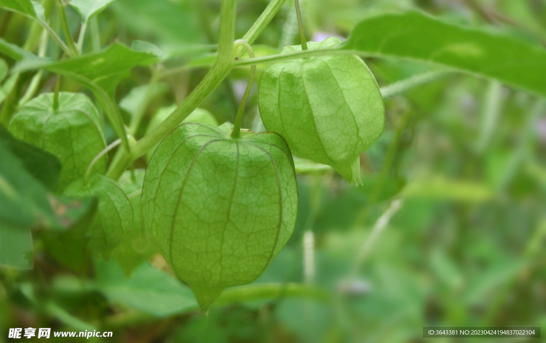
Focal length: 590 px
Say the depth of the plant stem seen at 172,119. Report lengths in millimeters.
Answer: 107
how far the green lantern fruit husk seen at 219,205 from the plant stem seen at 172,119
Report lengths in millimeters.
Answer: 20
depth from camera for the fruit stem seen at 247,92
Report lengths in millimeters.
Answer: 107
How far does the camera sit from the green lantern fruit husk seen at 219,205? Report lengths in millimeters.
Answer: 99
Looking at this photo, what's the depth of the point at 171,244? Report lengths in millimeters.
Answer: 102
How far into the scene is the point at 27,121, counting from the camera? Report lengths in millimeters.
Answer: 119
